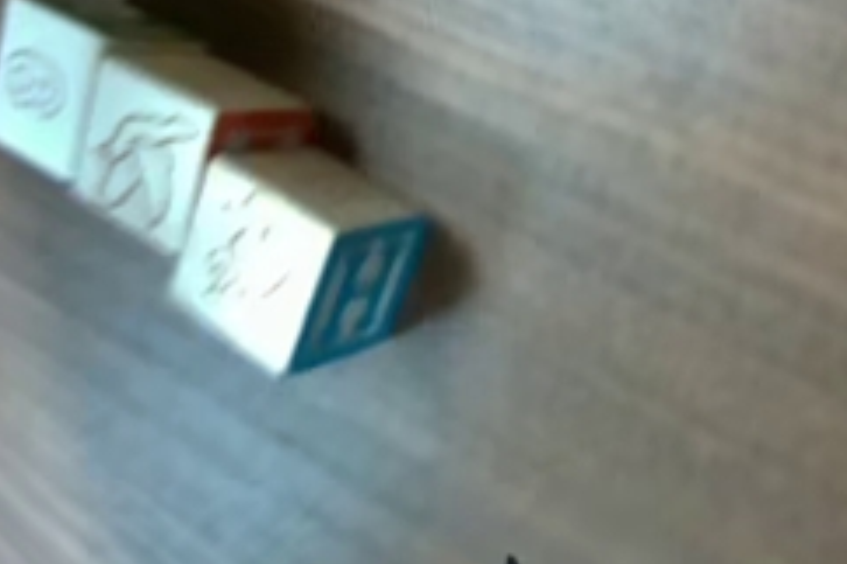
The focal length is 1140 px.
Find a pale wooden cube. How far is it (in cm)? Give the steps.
Location: (306, 246)
Opposite edges: (195, 225), (401, 302)
Size in the image = √((401 - 195)² + (302 - 225)²) = 220 px
Actual size ≈ 4.0 cm
Distance = focal length · actual size / size in the image = 1140 · 4.0 / 220 = 20.7 cm
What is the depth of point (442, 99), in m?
0.212
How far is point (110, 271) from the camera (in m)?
0.259
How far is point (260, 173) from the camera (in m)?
0.201
